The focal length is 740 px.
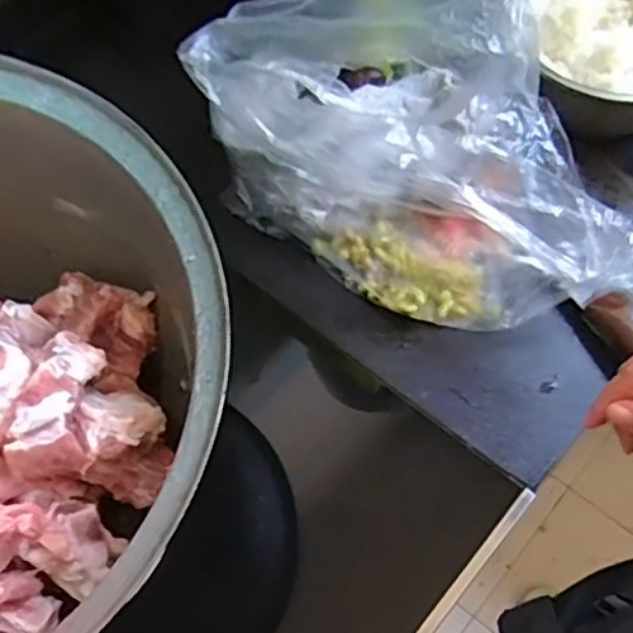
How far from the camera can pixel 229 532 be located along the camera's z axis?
65.7 centimetres

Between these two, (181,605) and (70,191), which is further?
(181,605)

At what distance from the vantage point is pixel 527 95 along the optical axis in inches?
20.73

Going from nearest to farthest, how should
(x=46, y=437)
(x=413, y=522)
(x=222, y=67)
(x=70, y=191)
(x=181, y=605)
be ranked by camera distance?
(x=46, y=437), (x=70, y=191), (x=222, y=67), (x=181, y=605), (x=413, y=522)

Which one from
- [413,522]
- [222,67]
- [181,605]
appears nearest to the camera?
[222,67]

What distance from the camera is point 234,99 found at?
0.546m

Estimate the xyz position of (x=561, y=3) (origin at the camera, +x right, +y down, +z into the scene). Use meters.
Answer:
(0.205, -0.254, 0.645)

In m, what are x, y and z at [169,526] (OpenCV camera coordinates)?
(-0.062, 0.089, 0.308)

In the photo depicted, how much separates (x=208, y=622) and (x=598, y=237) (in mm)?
450

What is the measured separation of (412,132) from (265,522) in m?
0.369

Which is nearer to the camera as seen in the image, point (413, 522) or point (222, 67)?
point (222, 67)

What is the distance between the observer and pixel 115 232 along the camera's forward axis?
46.1 cm

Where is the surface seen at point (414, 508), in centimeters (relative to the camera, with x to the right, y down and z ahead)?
(14.2, 27.7, 102.7)

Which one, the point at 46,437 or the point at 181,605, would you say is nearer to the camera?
the point at 46,437

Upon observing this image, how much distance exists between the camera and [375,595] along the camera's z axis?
1006 mm

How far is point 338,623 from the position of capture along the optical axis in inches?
38.84

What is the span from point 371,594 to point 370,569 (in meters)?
0.036

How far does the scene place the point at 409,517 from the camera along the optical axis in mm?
1027

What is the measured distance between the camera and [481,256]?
55.2cm

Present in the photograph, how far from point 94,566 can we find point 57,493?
0.152ft

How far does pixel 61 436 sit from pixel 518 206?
0.335 meters

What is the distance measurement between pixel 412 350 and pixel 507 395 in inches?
3.16

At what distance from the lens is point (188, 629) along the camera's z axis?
620mm
